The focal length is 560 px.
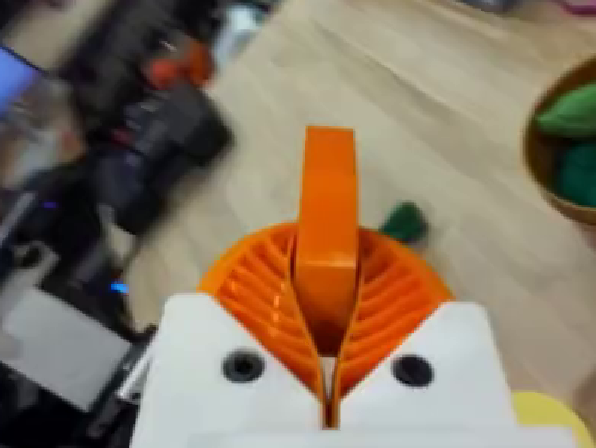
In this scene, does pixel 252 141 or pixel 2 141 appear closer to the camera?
pixel 252 141

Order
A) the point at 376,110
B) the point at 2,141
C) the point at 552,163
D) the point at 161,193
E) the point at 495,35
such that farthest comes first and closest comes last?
1. the point at 2,141
2. the point at 161,193
3. the point at 376,110
4. the point at 495,35
5. the point at 552,163

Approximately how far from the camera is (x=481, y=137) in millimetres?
573

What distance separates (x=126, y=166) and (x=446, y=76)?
1.712ft

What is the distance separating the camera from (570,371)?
410 mm

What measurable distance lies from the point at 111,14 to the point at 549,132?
2020 mm

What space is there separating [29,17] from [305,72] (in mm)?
2052

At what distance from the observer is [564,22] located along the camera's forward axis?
58.2 cm

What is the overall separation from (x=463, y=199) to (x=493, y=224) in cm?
4.6

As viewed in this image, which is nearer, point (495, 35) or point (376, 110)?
point (495, 35)

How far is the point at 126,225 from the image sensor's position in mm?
856

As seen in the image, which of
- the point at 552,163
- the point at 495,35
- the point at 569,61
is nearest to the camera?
the point at 552,163

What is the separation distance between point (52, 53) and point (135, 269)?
5.123ft

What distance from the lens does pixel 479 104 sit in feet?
1.960

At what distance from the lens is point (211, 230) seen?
0.780 m

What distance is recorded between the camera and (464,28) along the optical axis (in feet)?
2.203

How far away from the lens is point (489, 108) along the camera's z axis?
585 mm

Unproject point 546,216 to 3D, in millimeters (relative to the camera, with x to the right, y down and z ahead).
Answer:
(219, -7, 484)

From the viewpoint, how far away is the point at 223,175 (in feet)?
2.735

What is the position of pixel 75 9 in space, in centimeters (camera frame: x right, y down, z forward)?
(-87.4, -84.0, 219.0)

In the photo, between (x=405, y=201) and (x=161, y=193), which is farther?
(x=161, y=193)

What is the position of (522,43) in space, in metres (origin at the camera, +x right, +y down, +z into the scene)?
(0.247, -0.199, 0.603)

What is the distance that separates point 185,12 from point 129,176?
1449 millimetres
